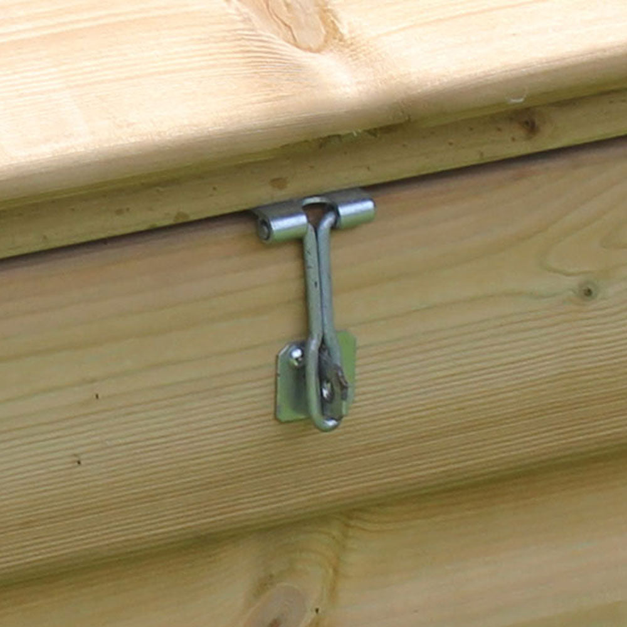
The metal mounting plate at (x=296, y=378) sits 69.8 centimeters from the camera.
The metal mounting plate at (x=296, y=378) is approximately 3.3 centimeters in width.
